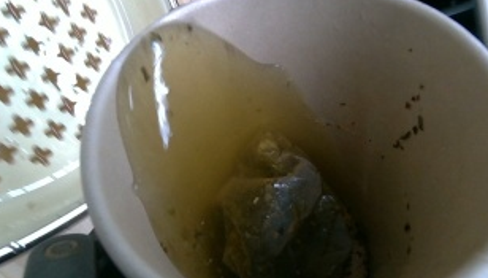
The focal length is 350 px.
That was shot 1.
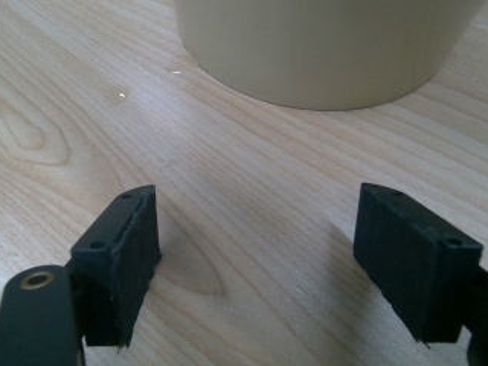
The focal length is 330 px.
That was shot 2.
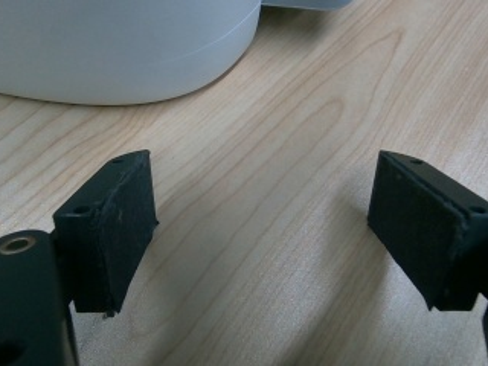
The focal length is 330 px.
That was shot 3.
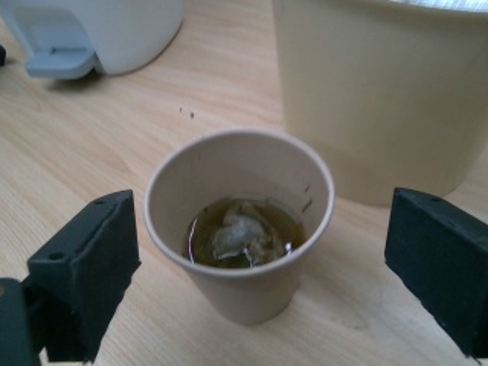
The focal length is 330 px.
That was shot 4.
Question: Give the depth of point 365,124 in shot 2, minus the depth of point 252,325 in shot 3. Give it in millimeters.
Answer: 43 mm.

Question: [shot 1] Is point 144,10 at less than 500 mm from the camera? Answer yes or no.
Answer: Yes.

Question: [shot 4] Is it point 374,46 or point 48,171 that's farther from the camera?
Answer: Point 48,171.

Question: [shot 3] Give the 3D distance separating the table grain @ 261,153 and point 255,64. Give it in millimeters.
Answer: 41 mm.

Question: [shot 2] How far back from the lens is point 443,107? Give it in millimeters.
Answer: 141 mm.

